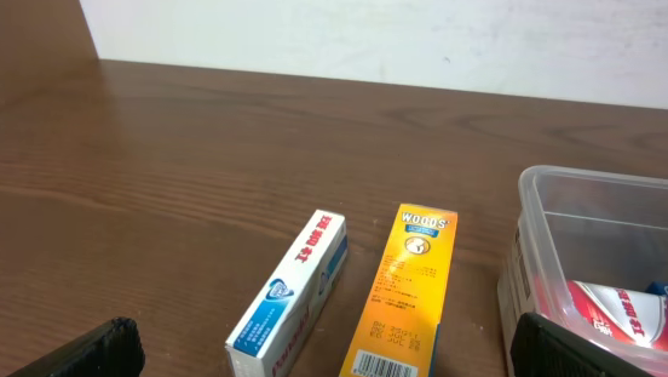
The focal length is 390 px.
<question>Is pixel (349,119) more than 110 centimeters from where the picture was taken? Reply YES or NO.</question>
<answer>NO</answer>
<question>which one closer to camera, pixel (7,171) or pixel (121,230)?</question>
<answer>pixel (121,230)</answer>
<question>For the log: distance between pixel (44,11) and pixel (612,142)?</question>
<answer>79.6 centimeters</answer>
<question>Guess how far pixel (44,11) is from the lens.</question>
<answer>56.7 centimeters</answer>
